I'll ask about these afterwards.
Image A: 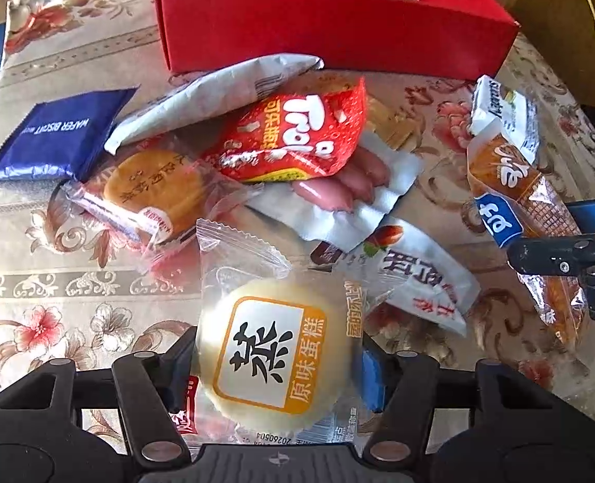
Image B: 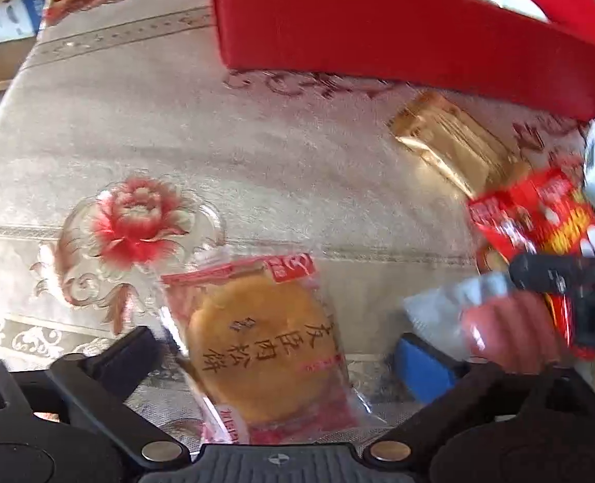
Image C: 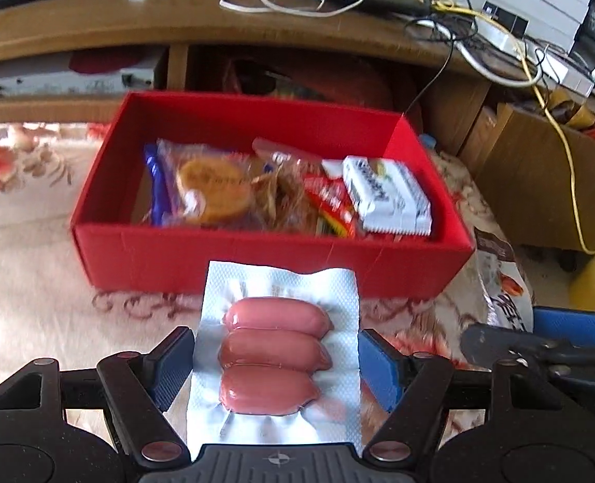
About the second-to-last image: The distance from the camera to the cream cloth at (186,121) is 19.6 centimeters.
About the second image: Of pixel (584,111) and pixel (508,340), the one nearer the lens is pixel (508,340).
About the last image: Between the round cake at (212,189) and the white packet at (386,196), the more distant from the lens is the white packet.
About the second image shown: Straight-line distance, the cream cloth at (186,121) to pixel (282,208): 7.5 centimeters.
